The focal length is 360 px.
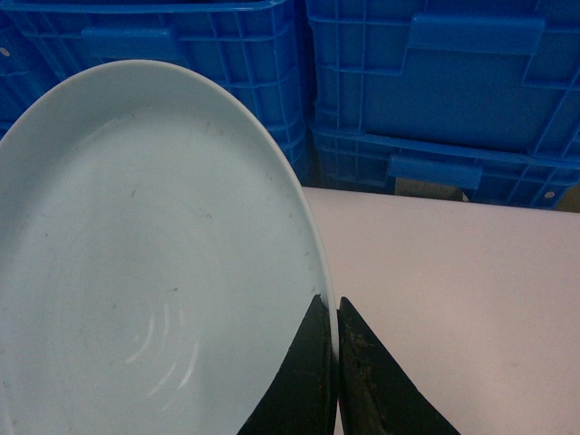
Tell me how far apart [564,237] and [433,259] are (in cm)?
13.7

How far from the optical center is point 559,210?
43.4 centimetres

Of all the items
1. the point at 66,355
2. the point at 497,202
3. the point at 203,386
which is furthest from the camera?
the point at 497,202

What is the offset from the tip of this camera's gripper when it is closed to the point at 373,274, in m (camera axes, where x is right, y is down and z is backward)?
(0.069, 0.026, -0.267)

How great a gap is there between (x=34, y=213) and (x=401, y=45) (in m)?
0.32

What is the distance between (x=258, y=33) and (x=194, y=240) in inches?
10.59

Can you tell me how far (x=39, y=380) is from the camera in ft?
0.47

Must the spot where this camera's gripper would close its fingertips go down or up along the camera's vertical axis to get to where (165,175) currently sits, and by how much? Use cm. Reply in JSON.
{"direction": "up", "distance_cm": 4.2}

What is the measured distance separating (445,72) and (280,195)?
0.990 ft

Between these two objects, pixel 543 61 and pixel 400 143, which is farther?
pixel 400 143

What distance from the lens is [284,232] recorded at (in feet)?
0.36

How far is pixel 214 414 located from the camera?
11.3 cm

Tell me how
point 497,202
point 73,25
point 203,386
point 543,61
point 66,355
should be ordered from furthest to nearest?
1. point 497,202
2. point 73,25
3. point 543,61
4. point 66,355
5. point 203,386

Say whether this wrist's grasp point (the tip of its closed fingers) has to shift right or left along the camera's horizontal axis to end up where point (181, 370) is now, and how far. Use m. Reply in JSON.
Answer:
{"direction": "left", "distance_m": 0.048}

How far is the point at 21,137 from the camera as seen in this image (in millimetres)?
139

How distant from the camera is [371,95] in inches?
15.02

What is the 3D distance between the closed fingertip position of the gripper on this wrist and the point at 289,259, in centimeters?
1.8

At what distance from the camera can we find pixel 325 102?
1.339ft

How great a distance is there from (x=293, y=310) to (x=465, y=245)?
326 mm

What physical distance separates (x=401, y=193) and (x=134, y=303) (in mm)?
405

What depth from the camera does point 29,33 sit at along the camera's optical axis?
1.280 ft

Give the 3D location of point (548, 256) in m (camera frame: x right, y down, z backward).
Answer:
(0.251, 0.030, -0.361)

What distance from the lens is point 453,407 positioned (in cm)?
28.5

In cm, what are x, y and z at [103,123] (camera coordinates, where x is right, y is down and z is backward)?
(-7.6, -4.0, -14.2)

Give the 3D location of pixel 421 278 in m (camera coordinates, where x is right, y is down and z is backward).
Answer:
(0.124, 0.052, -0.360)

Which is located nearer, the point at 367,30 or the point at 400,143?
the point at 367,30

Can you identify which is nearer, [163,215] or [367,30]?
[163,215]
